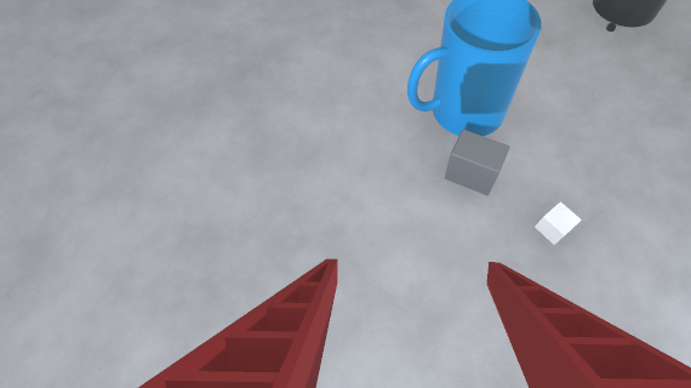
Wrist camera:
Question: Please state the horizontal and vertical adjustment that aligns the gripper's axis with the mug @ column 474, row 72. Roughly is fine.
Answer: 69 millimeters to the right and 73 millimeters up.

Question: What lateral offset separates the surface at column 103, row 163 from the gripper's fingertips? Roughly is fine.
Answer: 308 millimeters to the left.

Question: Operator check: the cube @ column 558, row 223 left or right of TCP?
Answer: Right.

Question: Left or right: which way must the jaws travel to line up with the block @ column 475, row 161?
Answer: Right.

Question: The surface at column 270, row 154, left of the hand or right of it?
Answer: Left.

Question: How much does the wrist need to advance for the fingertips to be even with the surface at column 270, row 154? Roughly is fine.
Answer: 290 millimeters.

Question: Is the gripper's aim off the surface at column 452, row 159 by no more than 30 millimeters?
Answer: No.

